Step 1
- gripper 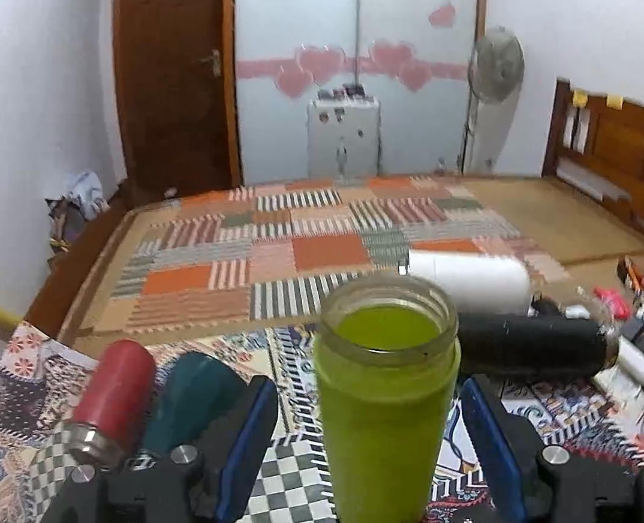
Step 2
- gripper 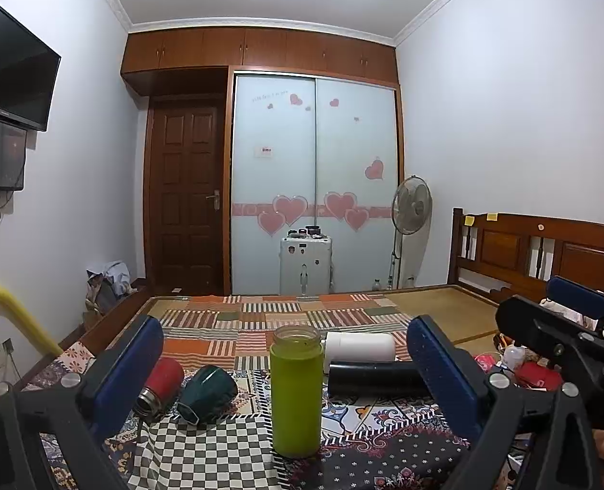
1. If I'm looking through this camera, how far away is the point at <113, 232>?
~2161 millimetres
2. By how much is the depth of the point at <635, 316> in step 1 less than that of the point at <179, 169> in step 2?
2190 millimetres
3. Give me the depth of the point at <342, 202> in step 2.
~2460 millimetres
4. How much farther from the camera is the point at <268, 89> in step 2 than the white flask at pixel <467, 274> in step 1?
1888 millimetres
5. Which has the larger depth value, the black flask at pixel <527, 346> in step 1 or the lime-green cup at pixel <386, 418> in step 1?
The black flask
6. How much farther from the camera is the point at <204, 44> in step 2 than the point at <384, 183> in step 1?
615 millimetres
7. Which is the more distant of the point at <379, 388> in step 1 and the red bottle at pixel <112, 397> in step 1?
The red bottle at pixel <112, 397> in step 1
